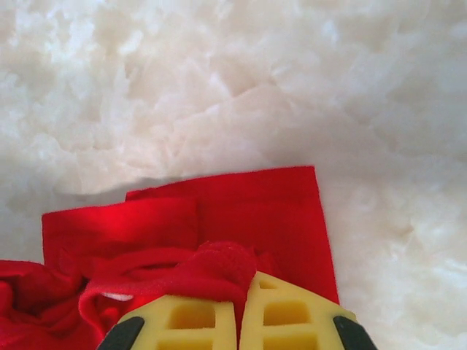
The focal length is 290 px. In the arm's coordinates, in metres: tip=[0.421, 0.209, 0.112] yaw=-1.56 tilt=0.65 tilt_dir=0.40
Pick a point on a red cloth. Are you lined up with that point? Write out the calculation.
Red cloth: pixel (197, 237)
Where the gripper would land if lowered vertically: (276, 254)
Gap right in the picture ≈ -0.052 m
Gap up in the picture ≈ 0.011 m
Picture right, in the arm's axes = (cos(yaw), sin(yaw)) = (cos(-1.56), sin(-1.56)) = (0.011, -1.000)
Picture up, in the arm's axes = (-sin(yaw), cos(yaw)) = (1.000, 0.011)
Move = gap right * picture right + gap up * picture up = -0.052 * (0.011, -1.000) + 0.011 * (1.000, 0.011) = (0.010, 0.052) m
Target = tip + move = (0.421, 0.209) + (0.010, 0.052) = (0.431, 0.261) m
Distance to move = sqrt(0.010^2 + 0.052^2) = 0.053 m
Lined up (within 0.02 m)? 0.053 >= 0.02, so no
